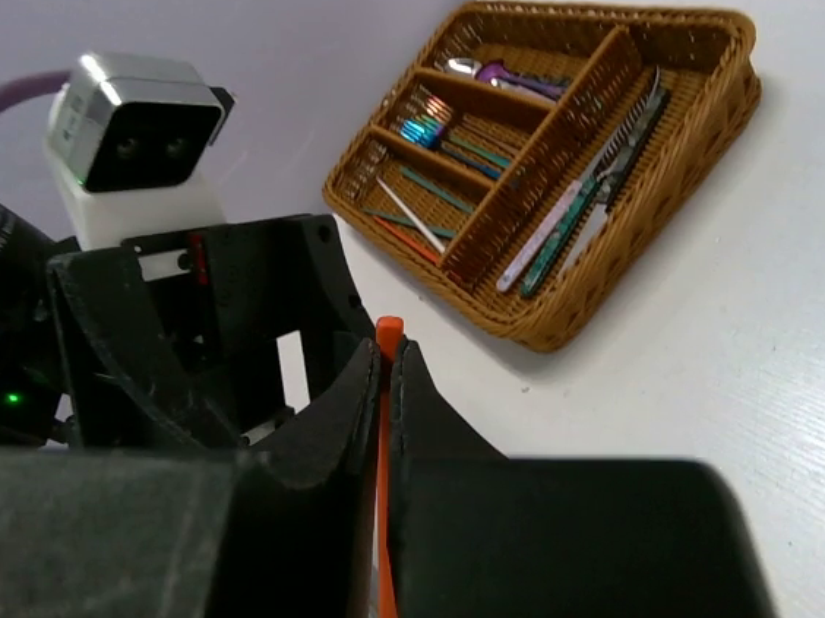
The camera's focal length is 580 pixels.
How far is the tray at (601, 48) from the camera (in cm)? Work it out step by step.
Physical size ≈ 29.2 cm
Edge pixels: (424, 284), (649, 8)
Size in pixels = √((649 - 424)² + (284 - 8)²) = 356 px
Depth = focal length · physical size / size in pixels = 580 · 29.2 / 356 = 47.6 cm
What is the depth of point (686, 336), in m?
0.386
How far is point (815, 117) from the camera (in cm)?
39.4
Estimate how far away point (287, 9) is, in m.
0.707
